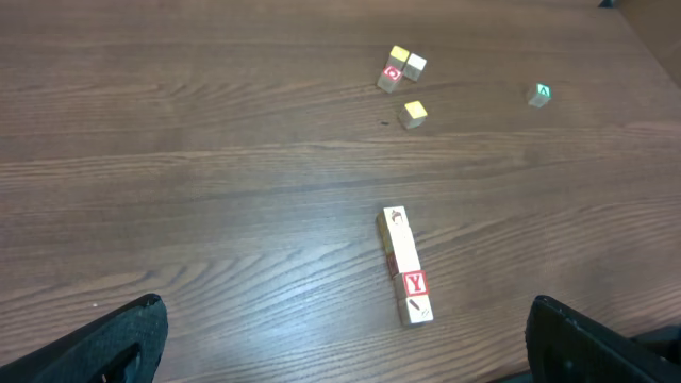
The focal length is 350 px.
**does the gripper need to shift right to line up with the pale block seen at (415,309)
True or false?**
true

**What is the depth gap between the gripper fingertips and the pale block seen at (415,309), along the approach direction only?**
24.4 centimetres

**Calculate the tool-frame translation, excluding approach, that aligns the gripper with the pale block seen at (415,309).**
right: 8.9 centimetres and down: 24.0 centimetres

